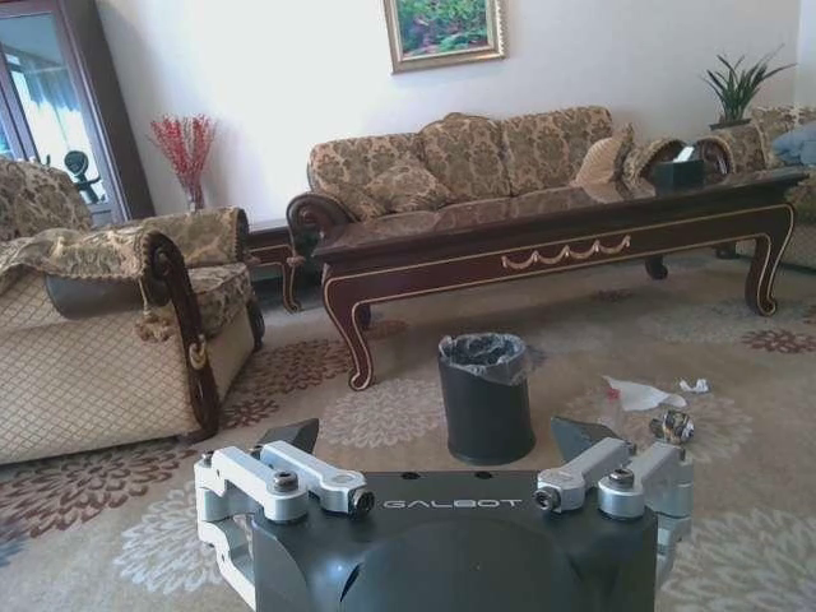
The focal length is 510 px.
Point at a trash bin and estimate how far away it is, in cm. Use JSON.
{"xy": [486, 420], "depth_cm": 120.5}
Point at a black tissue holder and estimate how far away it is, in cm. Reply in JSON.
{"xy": [672, 177], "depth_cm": 188.0}
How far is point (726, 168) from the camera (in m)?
2.565
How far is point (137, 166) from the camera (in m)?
3.324
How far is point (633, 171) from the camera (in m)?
2.872
